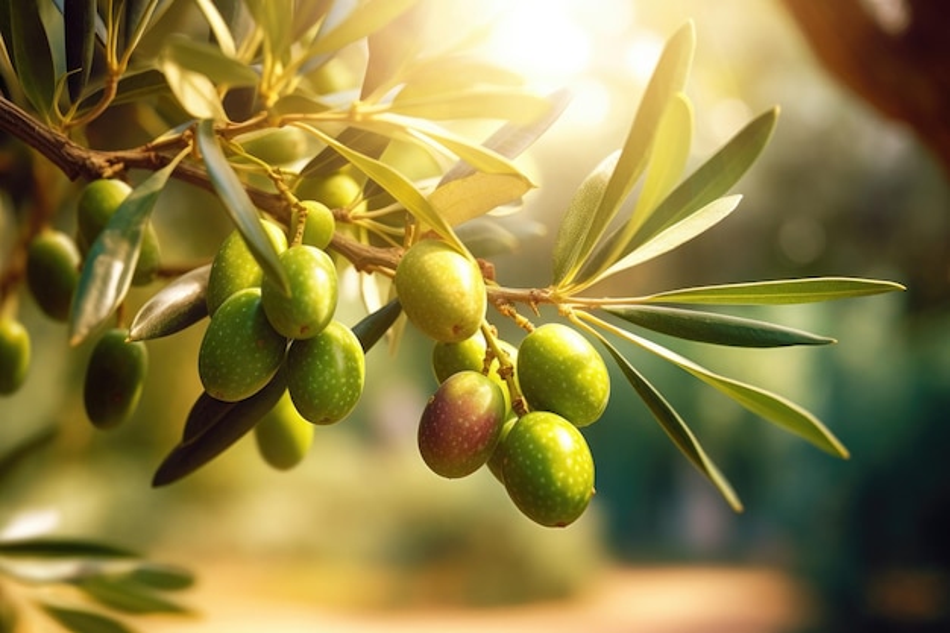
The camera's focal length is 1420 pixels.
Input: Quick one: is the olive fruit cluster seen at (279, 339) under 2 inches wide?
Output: yes
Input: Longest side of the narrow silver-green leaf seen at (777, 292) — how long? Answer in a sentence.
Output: I make the narrow silver-green leaf seen at (777, 292) about 2.2 inches.
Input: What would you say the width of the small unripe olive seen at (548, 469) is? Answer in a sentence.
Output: It measures about 0.7 inches.
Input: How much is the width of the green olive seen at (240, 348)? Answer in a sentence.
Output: That'd be about 0.6 inches.
